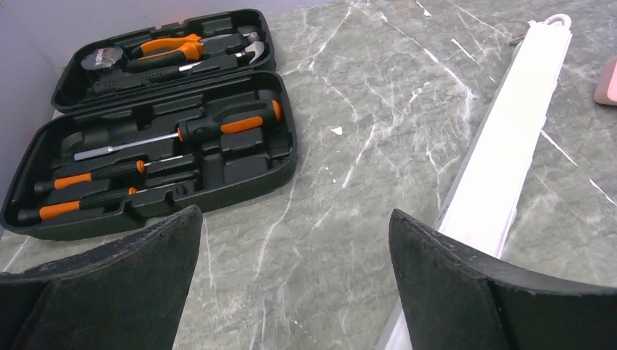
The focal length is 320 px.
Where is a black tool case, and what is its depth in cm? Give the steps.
Position in the image: (217, 171)
Edges: (23, 156), (286, 93)
Size in pixels = √((286 − 23)² + (156 − 93)²) = 270 px
Actual size ≈ 25.6 cm
Distance = focal length × actual size / size in pixels = 320 × 25.6 / 270 = 30.3 cm
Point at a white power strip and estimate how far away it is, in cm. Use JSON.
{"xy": [479, 211], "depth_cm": 16.1}
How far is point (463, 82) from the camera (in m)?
0.34
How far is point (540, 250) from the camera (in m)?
0.22
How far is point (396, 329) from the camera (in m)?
0.14
